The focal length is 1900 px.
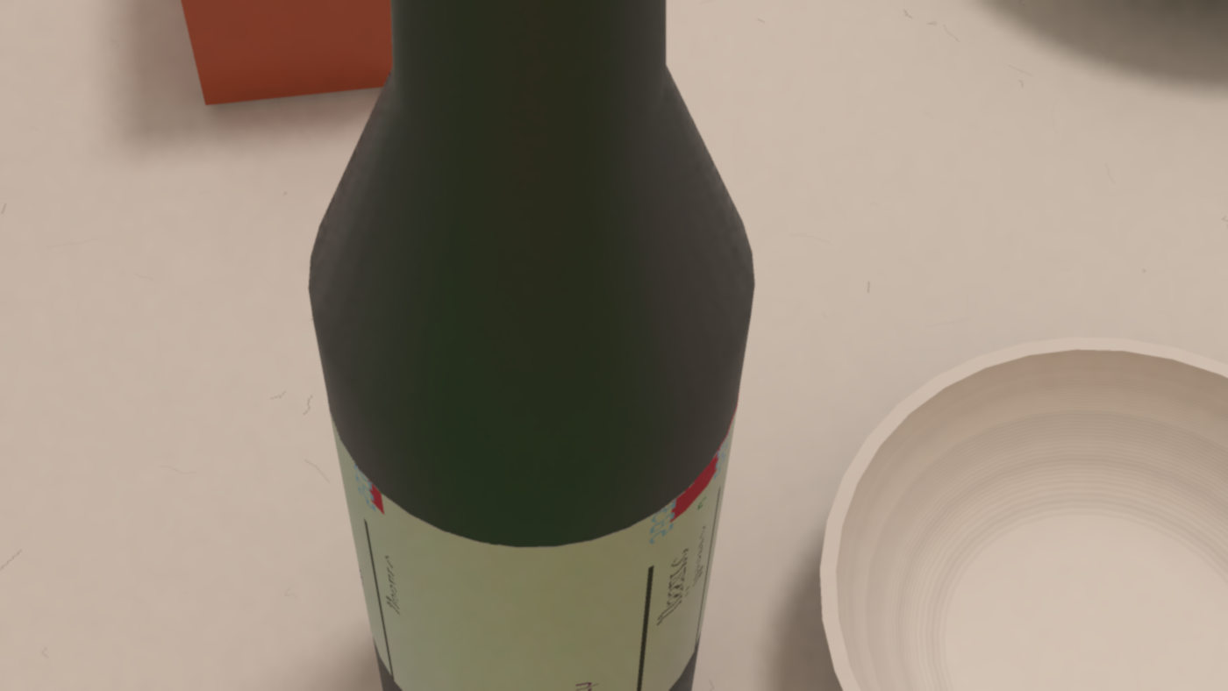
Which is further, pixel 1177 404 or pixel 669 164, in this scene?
pixel 1177 404

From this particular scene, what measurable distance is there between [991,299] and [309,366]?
15.1 cm

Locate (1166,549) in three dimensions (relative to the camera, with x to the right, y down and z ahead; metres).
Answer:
(0.112, 0.041, 0.387)

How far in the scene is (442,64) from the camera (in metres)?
0.203

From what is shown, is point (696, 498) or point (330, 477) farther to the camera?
point (330, 477)

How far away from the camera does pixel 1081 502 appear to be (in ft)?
1.283

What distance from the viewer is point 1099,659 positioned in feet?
1.225

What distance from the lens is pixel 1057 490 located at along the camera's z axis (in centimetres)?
39.1

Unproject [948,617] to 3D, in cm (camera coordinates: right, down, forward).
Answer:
(6.6, 5.4, 37.7)

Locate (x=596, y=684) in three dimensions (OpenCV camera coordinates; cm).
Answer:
(-0.3, 5.4, 30.3)

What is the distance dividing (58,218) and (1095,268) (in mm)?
234

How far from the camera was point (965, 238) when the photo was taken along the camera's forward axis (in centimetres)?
43.3

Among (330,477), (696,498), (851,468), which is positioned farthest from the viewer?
(330,477)

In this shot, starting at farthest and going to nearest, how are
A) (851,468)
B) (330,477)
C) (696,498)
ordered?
(330,477) → (851,468) → (696,498)

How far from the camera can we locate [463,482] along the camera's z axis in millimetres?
247

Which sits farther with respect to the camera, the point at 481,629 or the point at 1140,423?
the point at 1140,423

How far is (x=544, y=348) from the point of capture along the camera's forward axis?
0.229 metres

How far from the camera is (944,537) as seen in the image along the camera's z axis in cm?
38.3

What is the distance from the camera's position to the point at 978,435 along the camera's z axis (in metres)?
0.386

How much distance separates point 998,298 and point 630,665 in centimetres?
15.9

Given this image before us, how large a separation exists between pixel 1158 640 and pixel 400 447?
19.2cm

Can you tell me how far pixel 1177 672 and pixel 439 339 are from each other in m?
0.203

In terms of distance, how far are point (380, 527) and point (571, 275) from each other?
0.223 feet
